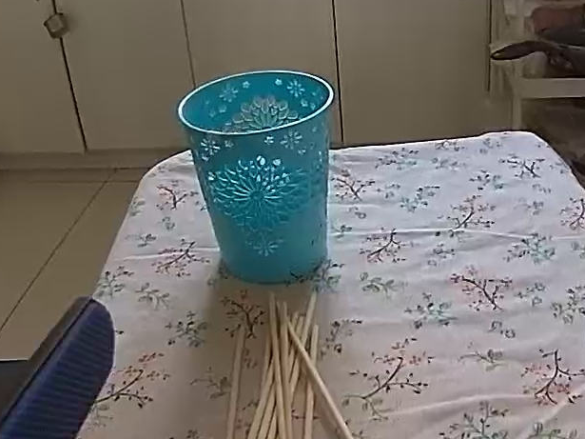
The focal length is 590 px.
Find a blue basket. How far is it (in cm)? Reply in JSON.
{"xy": [238, 161], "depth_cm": 43.9}
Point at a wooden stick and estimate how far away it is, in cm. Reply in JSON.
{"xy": [343, 432], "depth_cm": 34.8}
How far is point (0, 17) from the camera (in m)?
1.366
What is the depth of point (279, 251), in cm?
48.9
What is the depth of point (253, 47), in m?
1.391
